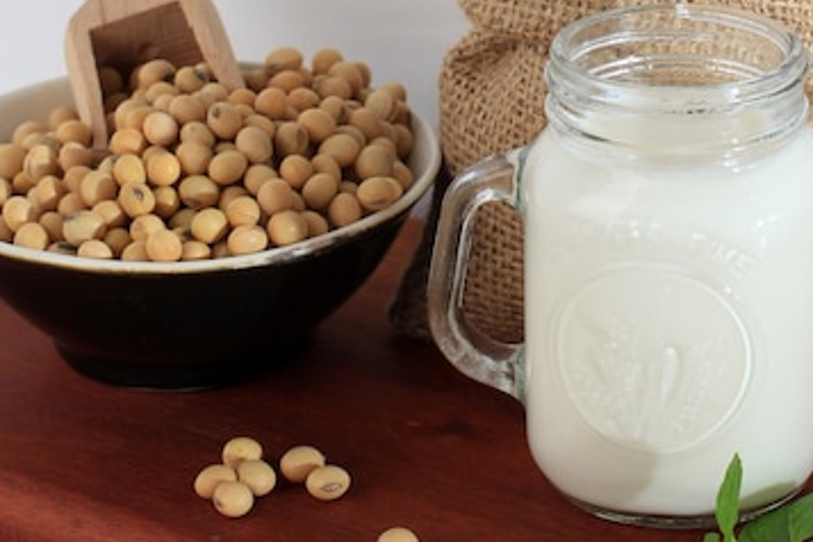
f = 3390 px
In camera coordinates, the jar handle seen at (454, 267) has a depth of 924 mm.
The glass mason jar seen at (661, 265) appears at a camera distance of 871 mm.
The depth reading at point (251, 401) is 962 mm.
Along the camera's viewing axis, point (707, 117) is 873 mm out.
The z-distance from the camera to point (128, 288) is 932 mm.
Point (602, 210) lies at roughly 874 mm from the camera.
